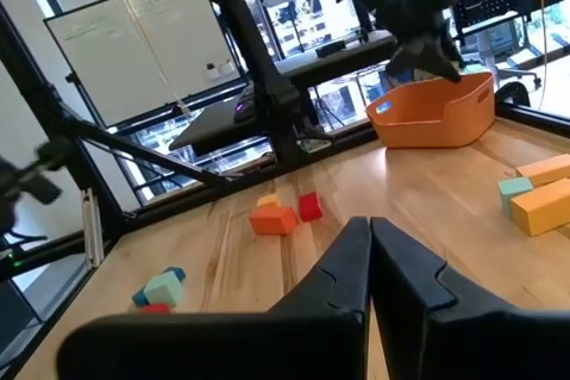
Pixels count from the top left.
- If the red block at <311, 213> is nudged a bit to the right in the camera view, does the horizontal gap between it and the orange block at <555, 205> shrink?
- Yes.
- Would `dist(the orange block at <555, 205>) > dist(the red block at <311, 213>)` evaluate to true, with dist measured from the camera?
- No.
- To tow the teal cube at <163, 291> toward the nearer side edge of the picture, do you pull it left?
- Yes.
- Sideways bump of the orange block at <555, 205> with the gripper: leading edge is right or left, camera view?
- Right.
- Which of the red block at <311, 213> or the orange block at <555, 205> could the wrist camera touch with a shorter straight move?
- The orange block.
